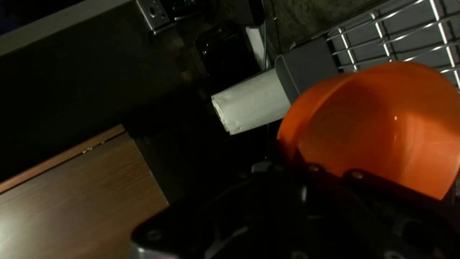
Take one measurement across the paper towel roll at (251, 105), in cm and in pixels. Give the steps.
Physical size ≈ 13.3 cm
Edge pixels: (241, 82), (260, 125)
Size in the image = √((260 − 241)² + (125 − 82)²) = 47 px
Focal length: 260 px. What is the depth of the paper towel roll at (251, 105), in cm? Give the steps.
Distance from the camera = focal length × physical size / size in the image = 260 × 13.3 / 47 = 73.6 cm
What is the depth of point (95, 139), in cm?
61.1
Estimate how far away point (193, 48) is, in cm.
162.9
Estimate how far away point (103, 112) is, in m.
1.544
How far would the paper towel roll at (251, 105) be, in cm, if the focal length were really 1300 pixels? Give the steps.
Distance from the camera = focal length × physical size / size in the image = 1300 × 13.3 / 47 = 367.9 cm
